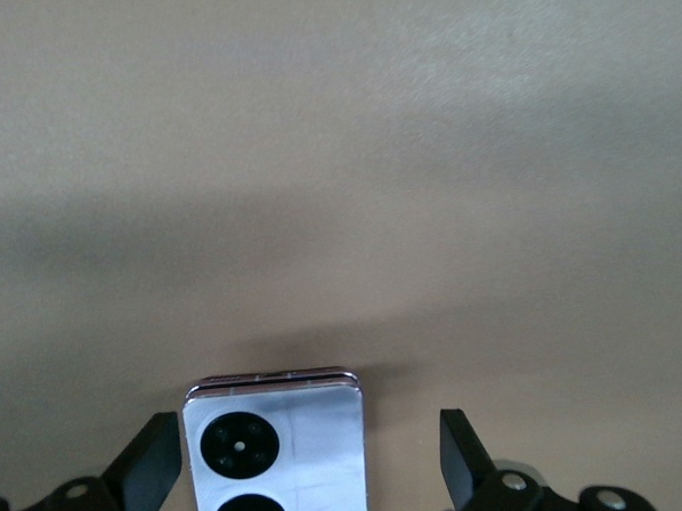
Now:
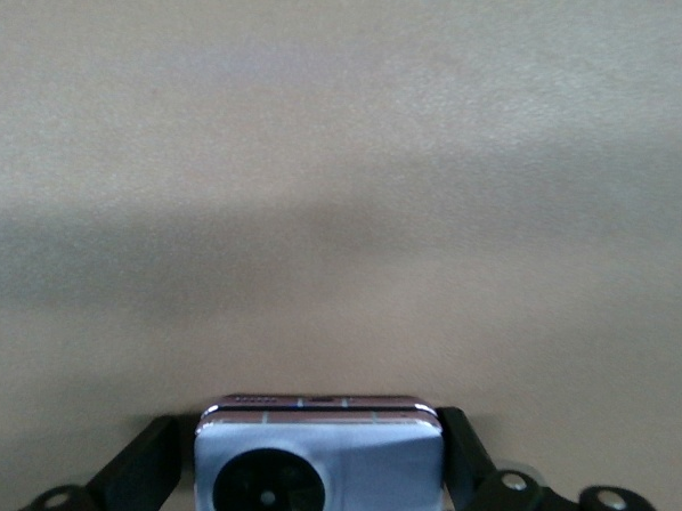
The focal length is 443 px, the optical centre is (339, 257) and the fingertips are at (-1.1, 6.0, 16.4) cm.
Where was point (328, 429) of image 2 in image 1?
[277, 395]
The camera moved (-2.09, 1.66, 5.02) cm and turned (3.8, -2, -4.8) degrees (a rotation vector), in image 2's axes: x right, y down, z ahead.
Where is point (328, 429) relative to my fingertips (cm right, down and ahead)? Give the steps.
Match in image 1: (277, 395)
Lens distortion: small
Corrected for the turn = (277, 395) rotated by (-3.8, 2, 4.8) degrees = (279, 422)
Parallax in x = 279 - 328 = -49 px
Pixels from centre = 279 - 339 = -60 px
Depth = (focal length × move right - pixels from centre × move ahead) / parallax = (443 × (-2.09) - (-60) × 5.02) / (-49) = (-925.87 - (-301.2)) / (-49) = -624.67 / (-49) = 12.7 cm
Right of the camera = (x - centre x) × depth / focal length = (328 - 339) × 12.7 / 443 = -0.3 cm
Down from the camera = (y - centre y) × depth / focal length = (429 - 257) × 12.7 / 443 = 4.9 cm
Offset = (right, down, depth) - fingertips = (-0.3, 4.9, 12.7) - (-1.1, 6.0, 16.4) = (0.8, -1.1, -3.7) cm
Between the fingers? maybe
